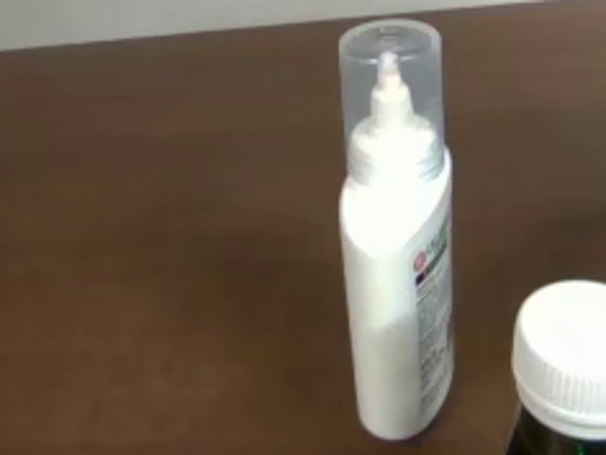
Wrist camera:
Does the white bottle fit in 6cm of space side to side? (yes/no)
Yes.
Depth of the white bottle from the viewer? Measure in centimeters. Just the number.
24.5
